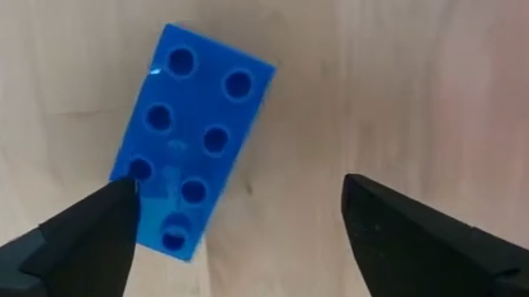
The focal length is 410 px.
Please estimate the fingertips' distance from the blue block at column 195, row 137. Roughly is fine. Spell it out.
Answer: two centimetres
